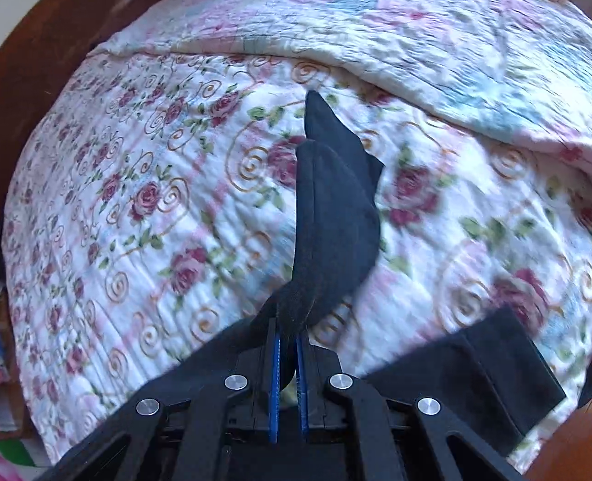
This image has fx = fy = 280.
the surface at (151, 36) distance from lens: 67cm
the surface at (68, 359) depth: 36cm
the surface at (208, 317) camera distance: 29cm
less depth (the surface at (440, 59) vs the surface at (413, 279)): the surface at (413, 279)
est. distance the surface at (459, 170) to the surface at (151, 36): 99cm
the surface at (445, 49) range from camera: 27cm
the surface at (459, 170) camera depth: 24cm
